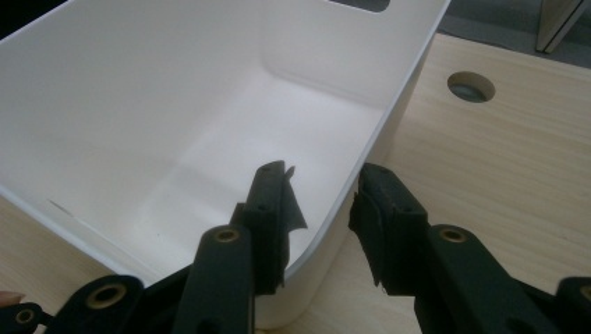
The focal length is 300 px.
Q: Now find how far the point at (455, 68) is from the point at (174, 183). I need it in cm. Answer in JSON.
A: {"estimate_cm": 32.1}
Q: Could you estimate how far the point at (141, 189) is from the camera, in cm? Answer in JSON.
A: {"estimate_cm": 25.4}
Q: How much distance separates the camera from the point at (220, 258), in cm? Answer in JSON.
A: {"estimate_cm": 6.1}
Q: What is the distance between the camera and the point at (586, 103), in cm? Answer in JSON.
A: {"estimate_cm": 30.6}
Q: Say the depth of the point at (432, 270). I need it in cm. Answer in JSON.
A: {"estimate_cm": 6.4}
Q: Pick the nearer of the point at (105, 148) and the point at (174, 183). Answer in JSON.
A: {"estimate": "point at (105, 148)"}
